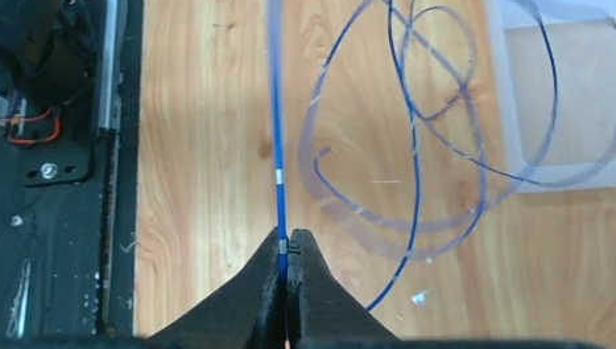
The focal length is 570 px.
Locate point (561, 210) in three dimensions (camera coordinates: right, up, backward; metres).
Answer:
(0.190, -0.027, -0.423)

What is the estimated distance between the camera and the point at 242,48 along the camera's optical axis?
520 millimetres

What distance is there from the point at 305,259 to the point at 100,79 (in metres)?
0.471

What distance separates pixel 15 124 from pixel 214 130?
0.190 metres

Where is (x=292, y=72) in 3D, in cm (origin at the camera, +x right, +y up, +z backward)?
(-1.4, 9.1, -50.3)

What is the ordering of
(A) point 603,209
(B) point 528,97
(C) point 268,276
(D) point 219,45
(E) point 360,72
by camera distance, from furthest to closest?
(D) point 219,45, (E) point 360,72, (B) point 528,97, (A) point 603,209, (C) point 268,276

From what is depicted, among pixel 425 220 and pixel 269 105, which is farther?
pixel 269 105

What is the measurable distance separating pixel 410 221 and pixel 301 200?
8.9 cm

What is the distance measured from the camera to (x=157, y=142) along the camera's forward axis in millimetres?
504

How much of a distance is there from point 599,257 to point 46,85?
1.509 ft

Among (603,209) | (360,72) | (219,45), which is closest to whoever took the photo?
(603,209)

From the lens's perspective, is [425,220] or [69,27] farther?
[69,27]

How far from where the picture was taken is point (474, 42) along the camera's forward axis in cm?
48.0

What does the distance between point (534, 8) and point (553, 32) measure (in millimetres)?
28

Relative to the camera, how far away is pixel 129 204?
497 millimetres

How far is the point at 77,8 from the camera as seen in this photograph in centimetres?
54.9

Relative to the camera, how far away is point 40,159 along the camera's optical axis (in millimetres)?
509

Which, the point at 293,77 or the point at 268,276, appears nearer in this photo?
the point at 268,276

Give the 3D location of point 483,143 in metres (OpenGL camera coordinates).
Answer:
(0.140, 0.025, -0.450)

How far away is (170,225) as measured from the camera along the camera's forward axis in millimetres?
476

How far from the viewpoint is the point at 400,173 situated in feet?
1.492

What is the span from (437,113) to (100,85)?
0.310 meters

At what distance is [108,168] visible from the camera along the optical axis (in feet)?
1.681
